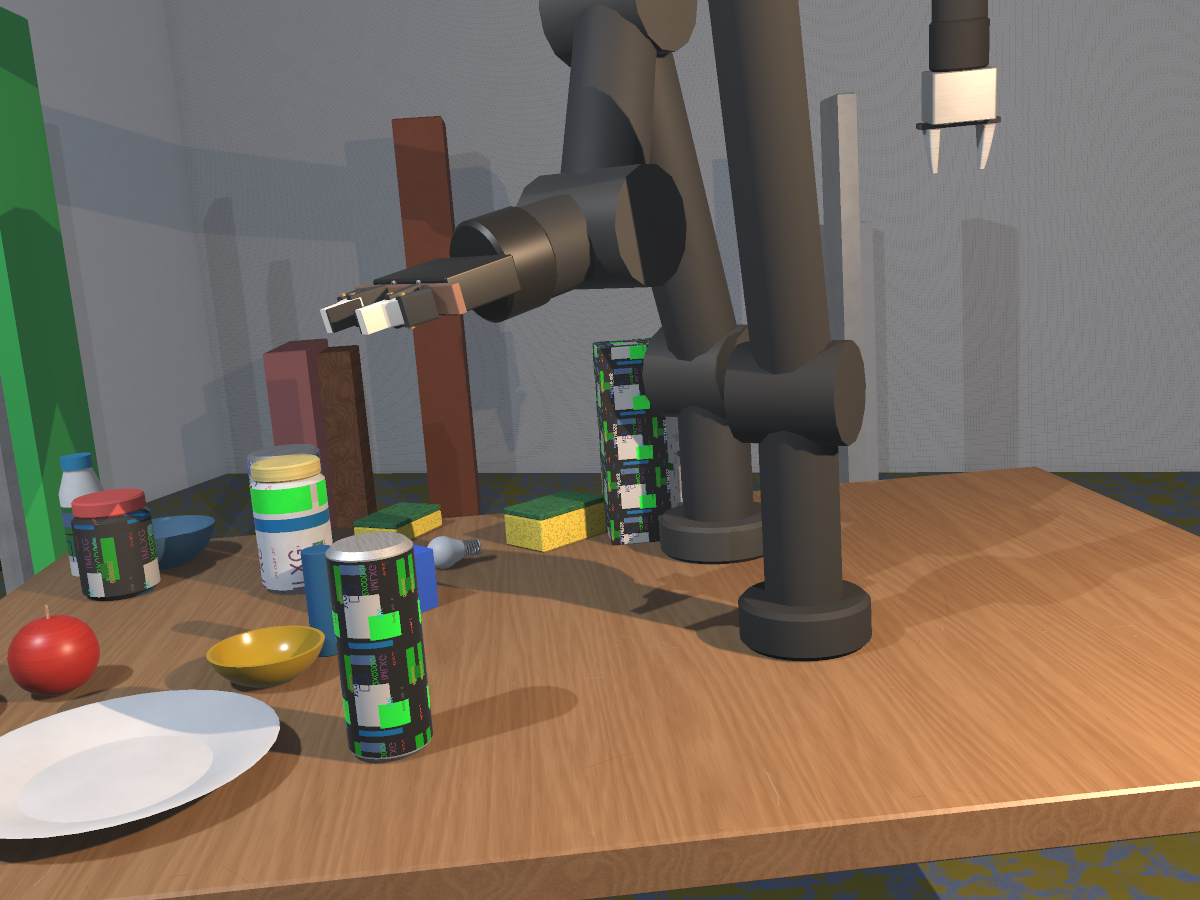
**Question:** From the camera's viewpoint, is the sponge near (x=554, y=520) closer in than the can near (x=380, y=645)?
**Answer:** no

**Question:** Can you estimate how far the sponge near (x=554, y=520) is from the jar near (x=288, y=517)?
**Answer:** Somewhere around 10.2 in.

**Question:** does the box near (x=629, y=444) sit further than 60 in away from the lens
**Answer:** no

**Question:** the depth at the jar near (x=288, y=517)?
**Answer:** It's about 40.8 in away.

